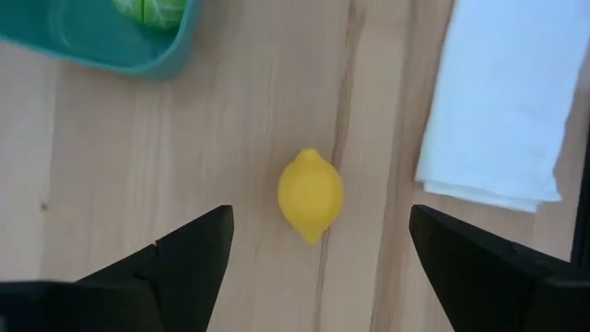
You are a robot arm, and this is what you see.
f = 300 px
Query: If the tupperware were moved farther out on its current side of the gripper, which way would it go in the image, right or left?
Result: left
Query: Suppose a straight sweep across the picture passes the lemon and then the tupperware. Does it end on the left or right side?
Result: left
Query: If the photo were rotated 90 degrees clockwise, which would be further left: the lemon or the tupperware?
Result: the lemon
